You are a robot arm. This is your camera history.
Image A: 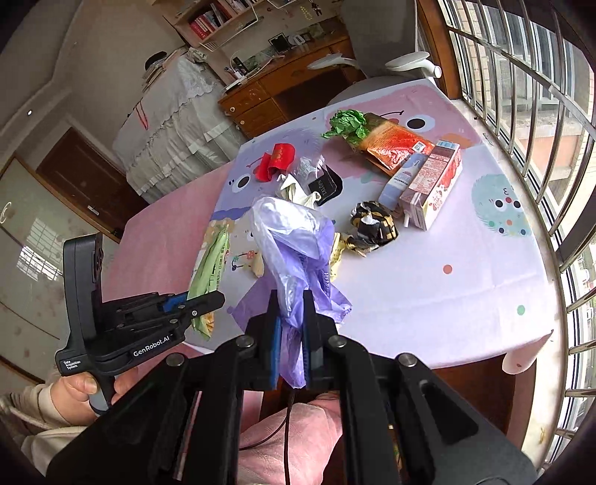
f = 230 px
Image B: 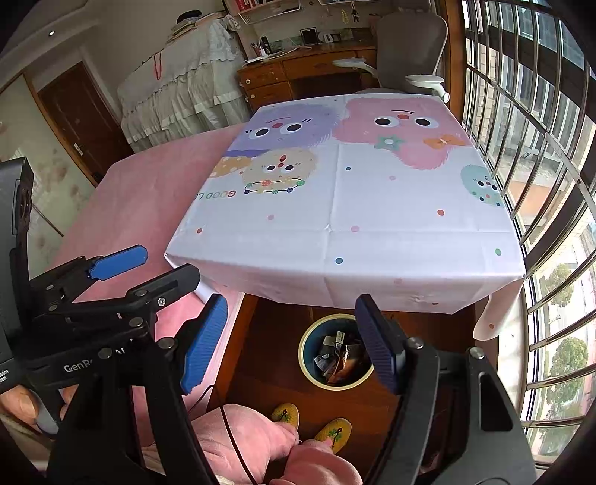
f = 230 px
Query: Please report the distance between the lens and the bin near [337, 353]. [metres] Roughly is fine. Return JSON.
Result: {"value_m": 0.68}
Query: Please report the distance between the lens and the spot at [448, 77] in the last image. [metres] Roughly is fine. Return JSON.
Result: {"value_m": 0.79}
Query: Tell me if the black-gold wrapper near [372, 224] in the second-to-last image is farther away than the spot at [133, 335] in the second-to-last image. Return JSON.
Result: {"value": true}
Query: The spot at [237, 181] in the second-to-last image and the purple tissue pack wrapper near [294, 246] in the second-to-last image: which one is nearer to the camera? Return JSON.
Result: {"value": "purple tissue pack wrapper near [294, 246] in the second-to-last image"}
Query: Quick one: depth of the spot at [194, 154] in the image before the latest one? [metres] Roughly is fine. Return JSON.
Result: {"value_m": 1.76}
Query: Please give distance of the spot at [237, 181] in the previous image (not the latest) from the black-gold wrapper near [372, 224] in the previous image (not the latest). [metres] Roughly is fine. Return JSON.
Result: {"value_m": 0.46}
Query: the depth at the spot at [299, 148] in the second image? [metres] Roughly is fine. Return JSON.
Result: {"value_m": 0.54}
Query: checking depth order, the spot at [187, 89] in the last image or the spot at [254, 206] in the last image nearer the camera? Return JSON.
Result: {"value": "spot at [254, 206] in the last image"}
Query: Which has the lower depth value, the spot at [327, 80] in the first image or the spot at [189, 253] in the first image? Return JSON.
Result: {"value": "spot at [189, 253] in the first image"}
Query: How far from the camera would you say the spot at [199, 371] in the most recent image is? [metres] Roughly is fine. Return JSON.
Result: {"value_m": 0.08}
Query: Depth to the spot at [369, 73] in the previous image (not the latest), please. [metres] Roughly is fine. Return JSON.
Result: {"value_m": 0.98}
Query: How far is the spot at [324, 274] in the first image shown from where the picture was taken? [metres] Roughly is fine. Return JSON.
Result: {"value_m": 0.13}
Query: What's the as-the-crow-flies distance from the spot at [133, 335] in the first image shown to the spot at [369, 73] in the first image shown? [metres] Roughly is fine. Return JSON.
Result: {"value_m": 1.38}
